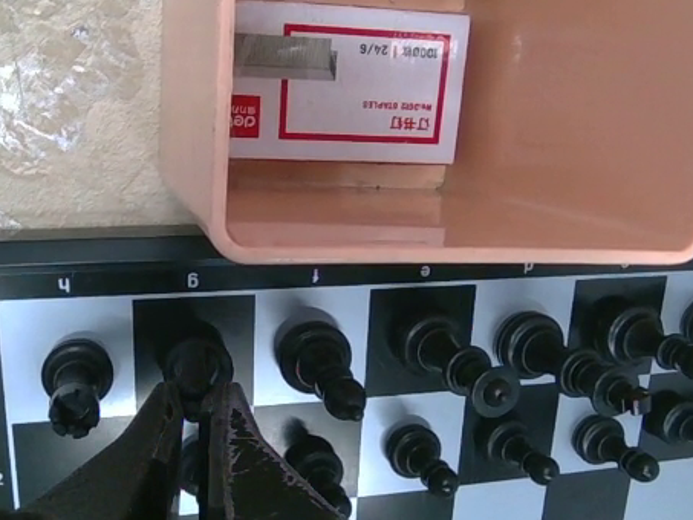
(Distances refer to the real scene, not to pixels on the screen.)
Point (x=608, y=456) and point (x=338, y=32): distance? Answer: Somewhere around 14.8 centimeters.
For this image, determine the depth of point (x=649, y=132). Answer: The depth is 12.7 centimeters.
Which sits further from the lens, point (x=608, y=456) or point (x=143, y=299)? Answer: Point (x=608, y=456), it's more distant.
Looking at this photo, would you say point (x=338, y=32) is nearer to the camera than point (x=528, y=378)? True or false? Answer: true
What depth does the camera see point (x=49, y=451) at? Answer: Roughly 15.8 centimeters from the viewpoint.
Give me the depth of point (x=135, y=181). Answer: Its depth is about 16.7 centimeters.
